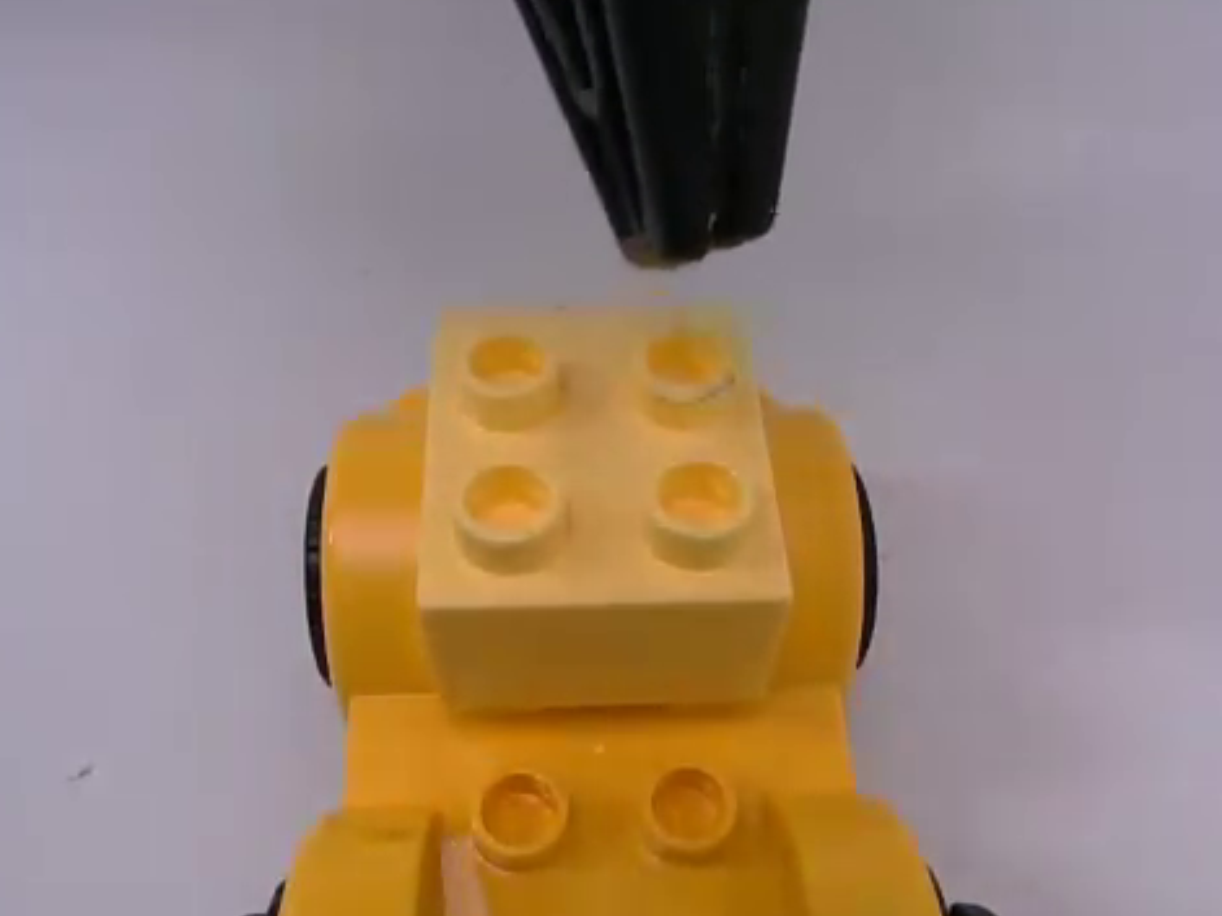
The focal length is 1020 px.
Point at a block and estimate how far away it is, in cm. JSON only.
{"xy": [598, 528], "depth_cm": 8.8}
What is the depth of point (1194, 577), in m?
0.139
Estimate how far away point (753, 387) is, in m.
0.097
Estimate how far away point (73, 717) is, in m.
0.123
